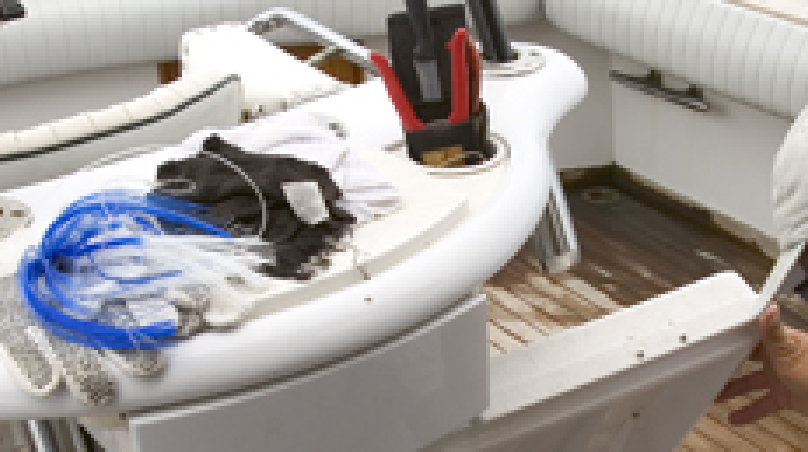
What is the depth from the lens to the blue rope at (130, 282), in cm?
134.8
